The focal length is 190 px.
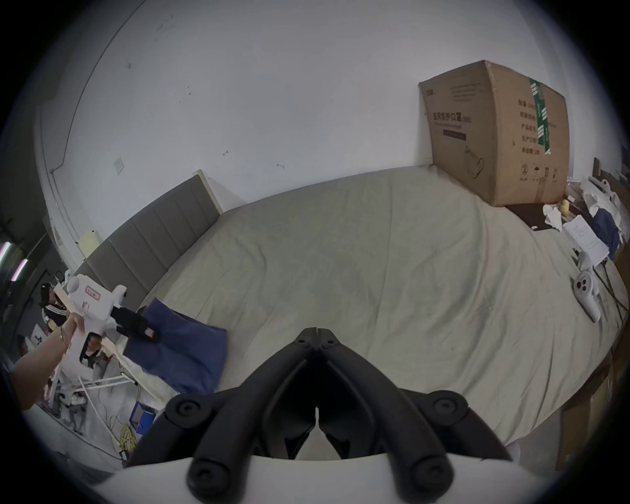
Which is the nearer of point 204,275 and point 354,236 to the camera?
point 354,236

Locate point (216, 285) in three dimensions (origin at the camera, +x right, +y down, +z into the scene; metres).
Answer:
(-0.311, 0.105, 0.533)

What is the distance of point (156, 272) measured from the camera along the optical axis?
0.74m

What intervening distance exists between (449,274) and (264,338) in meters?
0.39

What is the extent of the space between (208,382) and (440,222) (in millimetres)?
673

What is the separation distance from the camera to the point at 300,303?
0.39 metres

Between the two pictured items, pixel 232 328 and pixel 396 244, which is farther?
pixel 396 244

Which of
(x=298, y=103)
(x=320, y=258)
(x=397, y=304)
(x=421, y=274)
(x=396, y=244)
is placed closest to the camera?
(x=397, y=304)

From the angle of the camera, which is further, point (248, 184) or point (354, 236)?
point (248, 184)

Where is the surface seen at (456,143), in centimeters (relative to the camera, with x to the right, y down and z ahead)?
(60.9, -46.6, 55.5)

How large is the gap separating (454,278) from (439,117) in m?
0.82

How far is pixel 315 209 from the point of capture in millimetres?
751

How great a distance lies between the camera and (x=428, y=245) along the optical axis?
0.40 meters

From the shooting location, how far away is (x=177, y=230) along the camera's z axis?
2.943ft

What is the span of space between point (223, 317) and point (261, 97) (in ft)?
3.70

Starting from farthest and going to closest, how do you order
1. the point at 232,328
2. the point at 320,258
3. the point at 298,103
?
the point at 298,103 → the point at 320,258 → the point at 232,328

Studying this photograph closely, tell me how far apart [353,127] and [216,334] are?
1.10 m

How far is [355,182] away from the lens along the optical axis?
886 mm

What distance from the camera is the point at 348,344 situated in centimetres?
28.3

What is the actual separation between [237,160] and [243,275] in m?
0.91

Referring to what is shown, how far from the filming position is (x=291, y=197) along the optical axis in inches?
39.06

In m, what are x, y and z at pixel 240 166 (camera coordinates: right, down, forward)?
(-0.490, -0.572, 1.095)

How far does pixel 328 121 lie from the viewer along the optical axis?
0.87 metres
